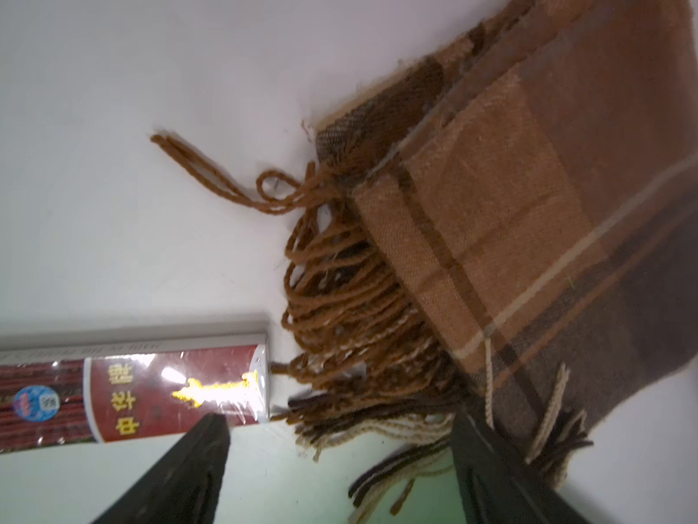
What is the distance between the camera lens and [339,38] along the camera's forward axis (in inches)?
6.18

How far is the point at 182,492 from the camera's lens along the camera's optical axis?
69mm

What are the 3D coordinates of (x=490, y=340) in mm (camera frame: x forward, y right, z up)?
(179, 85, -44)

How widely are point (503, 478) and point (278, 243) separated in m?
0.138

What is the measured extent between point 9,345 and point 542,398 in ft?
1.038

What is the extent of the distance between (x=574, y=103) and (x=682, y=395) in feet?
0.981

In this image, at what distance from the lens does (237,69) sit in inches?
5.85

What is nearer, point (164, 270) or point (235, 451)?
point (164, 270)

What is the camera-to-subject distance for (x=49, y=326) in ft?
0.495

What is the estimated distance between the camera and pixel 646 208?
19.4 cm

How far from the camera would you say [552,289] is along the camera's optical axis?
0.612ft

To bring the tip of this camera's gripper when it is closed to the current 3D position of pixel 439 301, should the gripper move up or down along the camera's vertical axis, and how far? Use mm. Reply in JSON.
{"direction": "up", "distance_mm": 28}

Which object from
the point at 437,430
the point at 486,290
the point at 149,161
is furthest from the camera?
the point at 437,430

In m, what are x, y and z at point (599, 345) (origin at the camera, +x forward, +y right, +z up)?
(0.210, 0.176, -0.055)

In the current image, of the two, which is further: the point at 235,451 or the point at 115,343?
the point at 235,451

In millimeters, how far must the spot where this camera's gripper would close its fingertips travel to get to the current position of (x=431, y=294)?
90

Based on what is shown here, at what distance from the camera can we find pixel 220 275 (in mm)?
165

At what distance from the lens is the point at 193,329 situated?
0.168 meters

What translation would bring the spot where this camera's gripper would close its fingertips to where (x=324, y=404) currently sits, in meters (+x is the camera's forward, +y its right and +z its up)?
(0.092, -0.014, -0.036)

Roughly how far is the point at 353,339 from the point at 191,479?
0.101m

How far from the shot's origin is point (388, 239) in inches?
5.96

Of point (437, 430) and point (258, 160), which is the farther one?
point (437, 430)

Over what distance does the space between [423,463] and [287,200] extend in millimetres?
197

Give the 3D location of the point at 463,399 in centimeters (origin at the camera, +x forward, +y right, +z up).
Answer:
(19.7, 7.6, -8.6)

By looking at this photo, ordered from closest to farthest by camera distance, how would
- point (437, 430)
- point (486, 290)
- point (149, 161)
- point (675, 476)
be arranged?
point (149, 161), point (486, 290), point (437, 430), point (675, 476)

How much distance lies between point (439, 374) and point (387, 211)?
0.108 m

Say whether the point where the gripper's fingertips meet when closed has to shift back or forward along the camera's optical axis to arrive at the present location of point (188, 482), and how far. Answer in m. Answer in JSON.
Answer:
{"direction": "back", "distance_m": 0.025}
